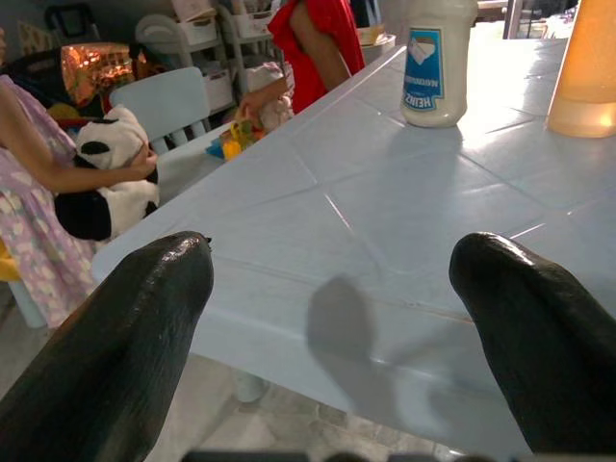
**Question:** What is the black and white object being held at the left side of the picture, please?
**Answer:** A stuffed toy panda.

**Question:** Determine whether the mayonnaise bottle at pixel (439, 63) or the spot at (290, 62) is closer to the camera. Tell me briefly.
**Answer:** Closer: the mayonnaise bottle at pixel (439, 63)

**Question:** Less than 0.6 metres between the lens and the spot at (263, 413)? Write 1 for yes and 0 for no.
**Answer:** 0

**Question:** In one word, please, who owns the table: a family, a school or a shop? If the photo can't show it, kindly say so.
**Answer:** Unknown

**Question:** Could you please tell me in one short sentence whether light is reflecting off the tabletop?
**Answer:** Yes, there is a bright glare on the tabletop, mostly toward the upper right.

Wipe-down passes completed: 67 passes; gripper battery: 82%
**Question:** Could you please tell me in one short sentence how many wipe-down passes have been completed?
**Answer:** 67 wipe-down passes have been completed.

